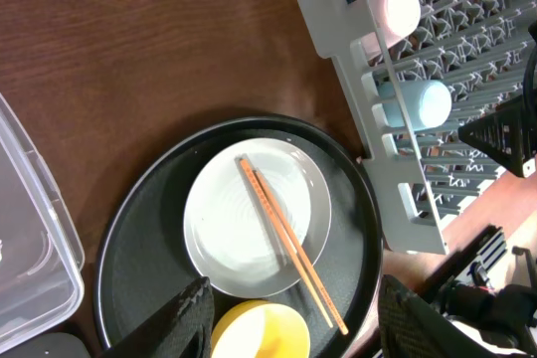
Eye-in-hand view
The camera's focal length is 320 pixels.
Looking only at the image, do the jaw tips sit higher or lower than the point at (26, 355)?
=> Higher
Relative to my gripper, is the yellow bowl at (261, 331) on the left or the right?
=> Left
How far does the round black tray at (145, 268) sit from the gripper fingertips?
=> Roughly 29.0 cm
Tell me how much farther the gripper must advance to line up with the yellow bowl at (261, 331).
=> Roughly 19.7 cm
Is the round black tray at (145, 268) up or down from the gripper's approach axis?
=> Down
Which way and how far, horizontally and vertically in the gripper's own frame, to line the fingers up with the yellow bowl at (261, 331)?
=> Left by 4.5 cm, then down by 26.3 cm
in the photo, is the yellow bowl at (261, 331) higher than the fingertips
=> No
